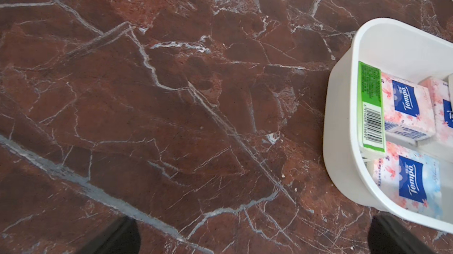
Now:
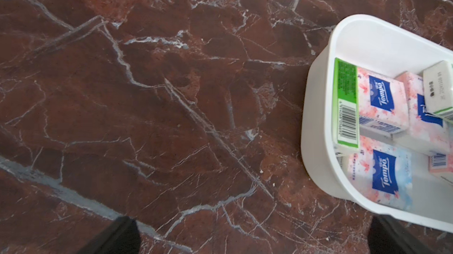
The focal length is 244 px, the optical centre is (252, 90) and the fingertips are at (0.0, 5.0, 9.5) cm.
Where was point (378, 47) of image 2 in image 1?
[402, 51]
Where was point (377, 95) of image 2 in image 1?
[401, 100]
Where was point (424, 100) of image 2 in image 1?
[450, 106]
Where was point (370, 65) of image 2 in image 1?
[393, 70]
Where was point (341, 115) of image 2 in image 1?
[366, 118]
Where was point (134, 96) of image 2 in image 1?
[159, 99]
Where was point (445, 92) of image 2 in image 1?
out of view
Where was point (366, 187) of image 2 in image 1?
[393, 194]
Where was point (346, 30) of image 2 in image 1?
[369, 33]
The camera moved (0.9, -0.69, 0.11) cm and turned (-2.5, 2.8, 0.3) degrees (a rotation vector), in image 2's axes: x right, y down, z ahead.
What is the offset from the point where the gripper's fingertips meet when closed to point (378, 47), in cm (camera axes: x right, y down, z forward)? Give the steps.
In image 1: (402, 51)
Lens distortion: small
With the camera's turn undone = (402, 51) rotated by (2.5, -2.8, -0.3) degrees = (387, 41)
Shift in x = 387 - 378 = 9 px, too small to triangulate
Estimated depth ≈ 26.0 cm
Right of the camera ≈ 13.4 cm
Down from the camera ≈ -4.3 cm
From the fingertips = (right, down, depth) - fingertips = (13.4, -4.3, 26.0) - (0.0, 5.0, 9.5) = (13.4, -9.3, 16.5) cm
Between the fingers? no
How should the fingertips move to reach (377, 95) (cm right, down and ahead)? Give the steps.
In image 1: (401, 100)
Lens distortion: small
With the camera's turn undone = (401, 100) rotated by (2.5, -2.8, -0.3) degrees = (385, 88)
Shift in x = 385 - 377 = 8 px, too small to triangulate
Estimated depth ≈ 24.7 cm
Right of the camera = (x - centre x) × depth / focal length = (377 - 252) × 24.7 / 244 = 12.7 cm
Down from the camera = (y - centre y) × depth / focal length = (95 - 90) × 24.7 / 244 = 0.5 cm
From the fingertips = (right, down, depth) - fingertips = (12.7, 0.5, 24.7) - (0.0, 5.0, 9.5) = (12.7, -4.5, 15.2) cm
Between the fingers? no
